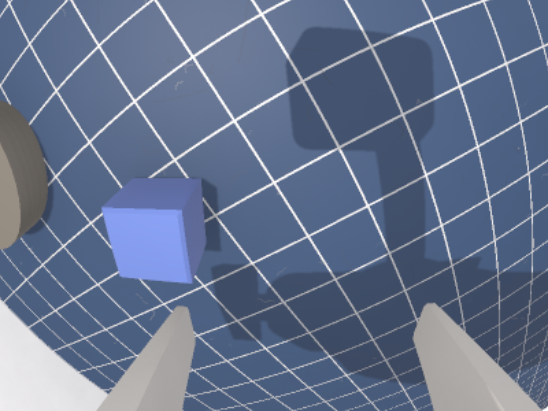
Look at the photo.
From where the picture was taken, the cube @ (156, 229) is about 8.1 cm away.
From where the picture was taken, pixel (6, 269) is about 12.5 cm away.
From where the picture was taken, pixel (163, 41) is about 8.2 cm away.
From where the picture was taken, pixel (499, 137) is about 9.3 cm away.
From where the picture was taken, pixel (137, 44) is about 8.1 cm away.
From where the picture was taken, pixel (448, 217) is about 10.8 cm away.
